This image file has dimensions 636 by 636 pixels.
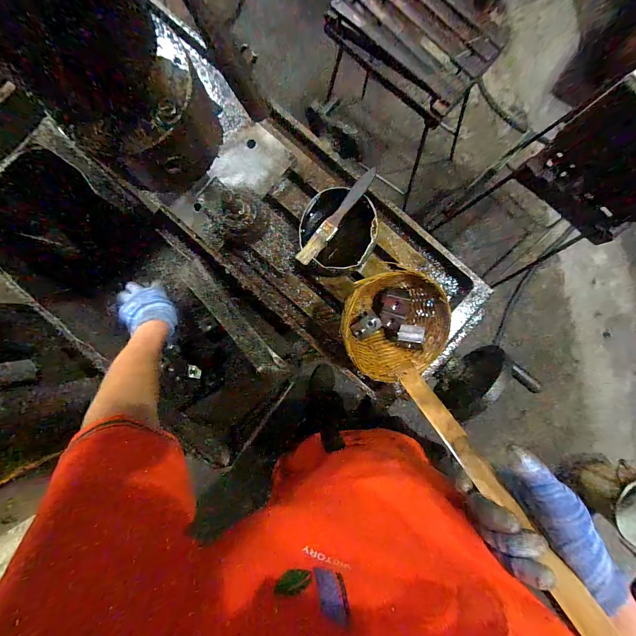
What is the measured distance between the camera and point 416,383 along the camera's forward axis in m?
0.363

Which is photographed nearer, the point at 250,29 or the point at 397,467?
the point at 397,467

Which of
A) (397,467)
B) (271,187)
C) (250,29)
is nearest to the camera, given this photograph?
(397,467)

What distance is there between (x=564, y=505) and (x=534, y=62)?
1717 mm

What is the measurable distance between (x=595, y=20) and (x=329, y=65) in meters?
1.080

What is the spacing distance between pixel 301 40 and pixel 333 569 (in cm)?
120.8

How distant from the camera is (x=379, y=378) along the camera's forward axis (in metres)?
0.363

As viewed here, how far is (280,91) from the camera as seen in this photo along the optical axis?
0.992 m

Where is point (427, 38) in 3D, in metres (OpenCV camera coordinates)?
(0.267, -0.681, 0.729)

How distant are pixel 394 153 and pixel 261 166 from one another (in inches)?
37.52

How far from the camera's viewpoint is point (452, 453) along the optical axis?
1.008 ft

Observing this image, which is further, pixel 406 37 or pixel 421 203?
pixel 421 203

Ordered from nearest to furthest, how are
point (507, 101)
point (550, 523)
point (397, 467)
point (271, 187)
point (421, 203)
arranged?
point (550, 523), point (397, 467), point (271, 187), point (421, 203), point (507, 101)

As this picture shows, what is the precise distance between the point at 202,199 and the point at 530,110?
157.3 cm

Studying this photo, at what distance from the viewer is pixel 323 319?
1.455 ft

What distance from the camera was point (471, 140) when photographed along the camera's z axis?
1.242 metres

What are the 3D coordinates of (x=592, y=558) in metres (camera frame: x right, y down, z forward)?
(0.211, 0.184, 0.230)

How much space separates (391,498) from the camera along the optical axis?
11.67 inches

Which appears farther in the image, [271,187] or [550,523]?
[271,187]

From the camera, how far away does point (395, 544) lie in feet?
0.799

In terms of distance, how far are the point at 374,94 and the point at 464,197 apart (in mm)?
510

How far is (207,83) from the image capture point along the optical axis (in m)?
0.456

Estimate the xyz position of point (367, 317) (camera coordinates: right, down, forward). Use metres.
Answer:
(0.067, 0.000, 0.406)
